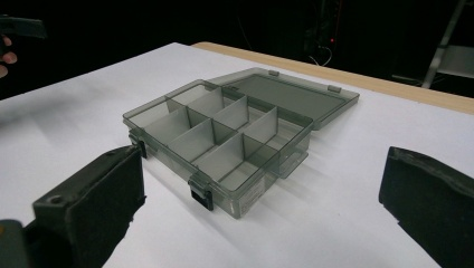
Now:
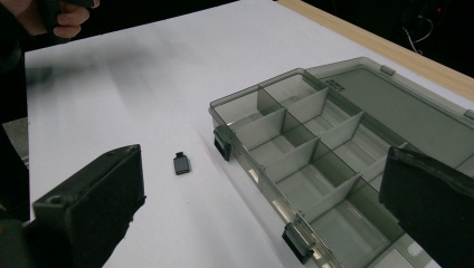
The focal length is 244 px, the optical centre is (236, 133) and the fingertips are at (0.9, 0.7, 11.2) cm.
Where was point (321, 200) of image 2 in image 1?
[209, 155]
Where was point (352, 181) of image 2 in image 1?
[237, 139]
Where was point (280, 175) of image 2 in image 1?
[190, 157]
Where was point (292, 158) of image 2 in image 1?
[194, 137]
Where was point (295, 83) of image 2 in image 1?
[199, 91]
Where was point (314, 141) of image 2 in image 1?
[208, 121]
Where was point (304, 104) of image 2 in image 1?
[203, 101]
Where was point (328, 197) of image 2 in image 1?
[215, 152]
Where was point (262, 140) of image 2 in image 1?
[174, 136]
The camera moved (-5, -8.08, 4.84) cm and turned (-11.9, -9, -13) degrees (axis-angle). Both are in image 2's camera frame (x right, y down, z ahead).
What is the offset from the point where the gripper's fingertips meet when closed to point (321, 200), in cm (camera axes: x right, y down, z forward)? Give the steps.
Same point in image 1: (209, 155)
Lens distortion: small
Without the rotation = (209, 155) rotated by (11.9, 9, 13) degrees = (249, 102)
Disparity in y = 102 − 200 = -98 px
Pixels from centre = 102 − 133 = -31 px
Depth = (focal length × move down − pixels from centre × move ahead) / disparity = (244 × (-8.08) − (-31) × 4.84) / (-98) = (-1971.52 − (-150.04)) / (-98) = -1821.48 / (-98) = 18.6 cm
Right of the camera = (x − centre x) × depth / focal length = (321 − 236) × 18.6 / 244 = 6.5 cm
Down from the camera = (y − centre y) × depth / focal length = (200 − 133) × 18.6 / 244 = 5.1 cm
From the fingertips = (right, down, depth) − fingertips = (6.5, 5.1, 18.6) − (0.9, 0.7, 11.2) = (5.6, 4.4, 7.4) cm
Would closing now pinch that exact spot? no
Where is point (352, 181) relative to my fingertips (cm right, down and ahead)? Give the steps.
Same point in image 1: (237, 139)
Lens distortion: small
Without the rotation = (237, 139) rotated by (11.9, 9, 13) degrees = (280, 92)
Disparity in y = 92 − 181 = -89 px
Pixels from centre = 92 − 133 = -41 px
Depth = (focal length × move down − pixels from centre × move ahead) / disparity = (244 × (-8.08) − (-41) × 4.84) / (-89) = (-1971.52 − (-198.44)) / (-89) = -1773.08 / (-89) = 19.9 cm
Right of the camera = (x − centre x) × depth / focal length = (352 − 236) × 19.9 / 244 = 9.5 cm
Down from the camera = (y − centre y) × depth / focal length = (181 − 133) × 19.9 / 244 = 3.9 cm
From the fingertips = (right, down, depth) − fingertips = (9.5, 3.9, 19.9) − (0.9, 0.7, 11.2) = (8.6, 3.2, 8.7) cm
Would closing now pinch that exact spot? no
